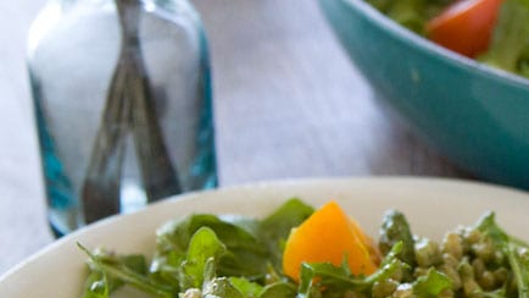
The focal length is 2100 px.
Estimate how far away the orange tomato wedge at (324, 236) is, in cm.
72.7
